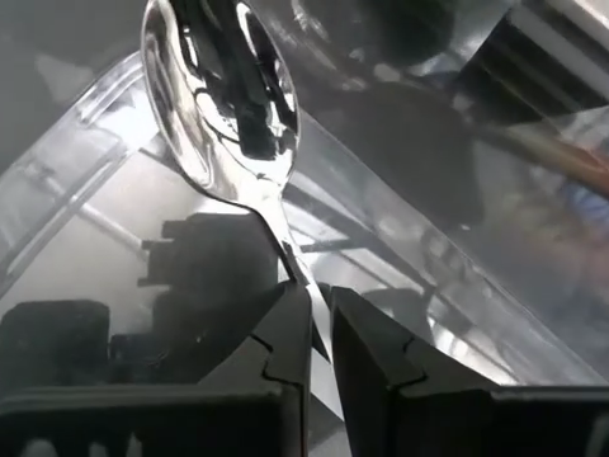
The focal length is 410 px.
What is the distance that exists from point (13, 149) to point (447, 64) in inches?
5.12

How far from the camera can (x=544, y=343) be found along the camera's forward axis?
134mm

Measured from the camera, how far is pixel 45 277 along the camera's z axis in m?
0.112

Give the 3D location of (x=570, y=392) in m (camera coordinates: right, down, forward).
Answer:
(0.023, 0.014, 0.037)

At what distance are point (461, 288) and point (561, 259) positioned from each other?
35 mm

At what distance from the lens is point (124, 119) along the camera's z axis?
0.118 metres

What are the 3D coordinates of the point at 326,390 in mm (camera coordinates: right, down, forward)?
(6, 44, 111)

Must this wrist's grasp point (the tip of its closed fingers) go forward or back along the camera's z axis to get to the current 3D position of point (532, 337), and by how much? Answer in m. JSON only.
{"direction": "forward", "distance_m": 0.023}

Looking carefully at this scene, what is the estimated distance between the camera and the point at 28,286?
11.1cm

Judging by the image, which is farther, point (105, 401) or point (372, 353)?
point (372, 353)

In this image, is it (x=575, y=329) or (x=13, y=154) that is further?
(x=575, y=329)

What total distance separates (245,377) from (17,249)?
0.295 ft

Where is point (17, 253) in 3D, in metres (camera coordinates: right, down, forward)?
(-0.081, 0.007, 0.111)

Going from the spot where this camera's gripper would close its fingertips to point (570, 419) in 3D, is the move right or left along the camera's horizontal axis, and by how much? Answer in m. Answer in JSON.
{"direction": "right", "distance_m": 0.019}

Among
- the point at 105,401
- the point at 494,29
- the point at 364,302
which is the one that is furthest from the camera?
the point at 494,29

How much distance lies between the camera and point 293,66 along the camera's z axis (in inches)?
4.81

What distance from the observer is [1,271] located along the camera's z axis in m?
0.110

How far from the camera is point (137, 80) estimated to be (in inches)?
4.67

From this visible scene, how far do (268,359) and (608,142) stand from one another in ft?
0.421

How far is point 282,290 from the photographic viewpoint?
124 millimetres

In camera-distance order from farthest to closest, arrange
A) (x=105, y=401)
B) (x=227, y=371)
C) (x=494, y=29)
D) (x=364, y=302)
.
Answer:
(x=494, y=29) → (x=364, y=302) → (x=227, y=371) → (x=105, y=401)

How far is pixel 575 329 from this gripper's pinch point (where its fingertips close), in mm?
88

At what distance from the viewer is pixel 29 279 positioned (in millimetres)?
111

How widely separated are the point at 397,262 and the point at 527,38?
78mm

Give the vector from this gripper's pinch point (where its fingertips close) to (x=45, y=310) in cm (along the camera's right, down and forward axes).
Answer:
(-7.7, 0.3, 0.2)

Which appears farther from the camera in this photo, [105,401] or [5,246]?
[5,246]

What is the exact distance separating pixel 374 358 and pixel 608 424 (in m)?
0.034
